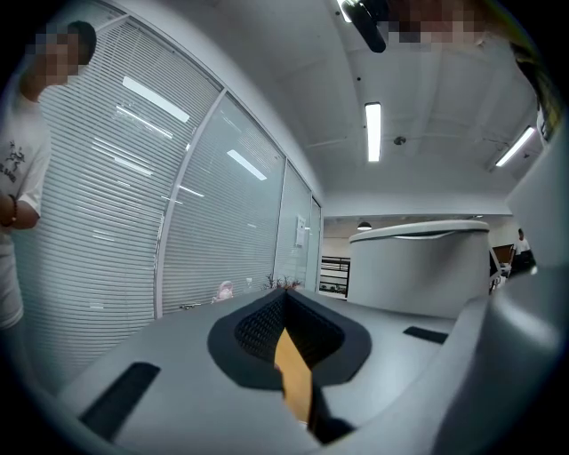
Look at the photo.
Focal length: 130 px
What's the camera's distance to point (354, 157) (centimeters)? Reply in plain English.
Answer:
Approximately 288 cm.
Could you estimate how far point (260, 133) is from the camera (centimeters)? Reply in plain English.
Answer:
Roughly 120 cm from the viewpoint.
In this picture, how far from the camera is point (296, 107) (centimeters)? Reply in plain English.
Answer:
Somewhere near 185 cm.
Give me the depth of point (286, 273). Report lengths in centimeters. Reply in plain English.
Answer:
About 168 cm from the camera.
Is distance camera to point (368, 224) smaller than 340 cm? Reply YES or NO.
Answer:
NO
